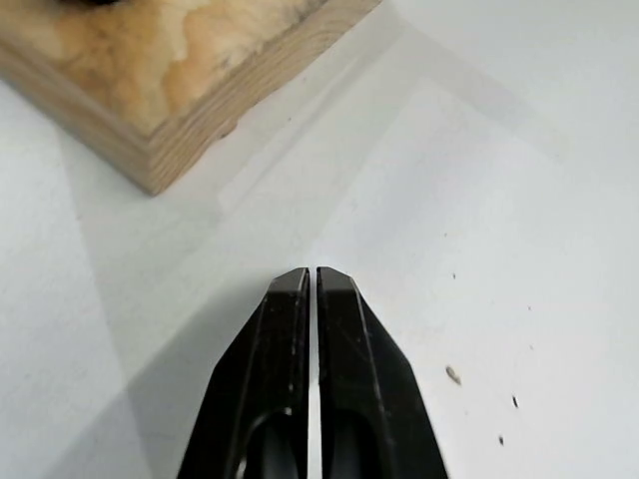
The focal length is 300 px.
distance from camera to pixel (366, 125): 13 cm
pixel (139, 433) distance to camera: 8 cm
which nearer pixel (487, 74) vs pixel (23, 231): pixel (23, 231)
